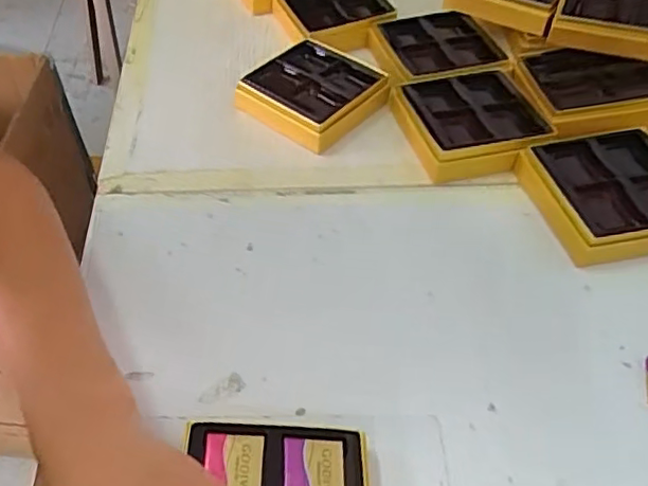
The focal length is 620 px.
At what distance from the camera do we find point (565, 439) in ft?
1.250

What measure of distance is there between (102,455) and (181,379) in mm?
104

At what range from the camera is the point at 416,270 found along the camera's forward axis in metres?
0.450

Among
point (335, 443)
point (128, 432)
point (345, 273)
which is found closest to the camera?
point (128, 432)

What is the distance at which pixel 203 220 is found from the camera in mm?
475

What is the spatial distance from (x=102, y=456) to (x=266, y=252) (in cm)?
20.5

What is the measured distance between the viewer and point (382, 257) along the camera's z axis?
45.5cm

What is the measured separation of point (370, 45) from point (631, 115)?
234mm

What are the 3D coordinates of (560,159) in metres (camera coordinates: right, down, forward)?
(0.175, -0.063, 0.502)

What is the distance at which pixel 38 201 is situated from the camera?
379 mm

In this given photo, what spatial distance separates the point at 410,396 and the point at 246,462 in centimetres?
11.3

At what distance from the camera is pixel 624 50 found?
0.548 m

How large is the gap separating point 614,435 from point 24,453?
957 millimetres

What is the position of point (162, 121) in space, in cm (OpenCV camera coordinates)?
(-15.3, -11.6, 57.6)

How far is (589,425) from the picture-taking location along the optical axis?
15.33 inches

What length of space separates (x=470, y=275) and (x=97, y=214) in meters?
0.276

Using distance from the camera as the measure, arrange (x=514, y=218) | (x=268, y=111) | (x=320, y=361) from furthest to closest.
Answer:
(x=268, y=111), (x=514, y=218), (x=320, y=361)

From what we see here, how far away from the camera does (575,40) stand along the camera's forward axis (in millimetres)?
560

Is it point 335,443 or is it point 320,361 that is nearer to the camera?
point 335,443

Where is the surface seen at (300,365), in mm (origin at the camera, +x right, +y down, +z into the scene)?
(-16, 77, 398)

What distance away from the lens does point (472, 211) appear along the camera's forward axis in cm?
49.0

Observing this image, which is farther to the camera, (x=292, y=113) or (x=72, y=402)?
(x=292, y=113)

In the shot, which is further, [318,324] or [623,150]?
[623,150]
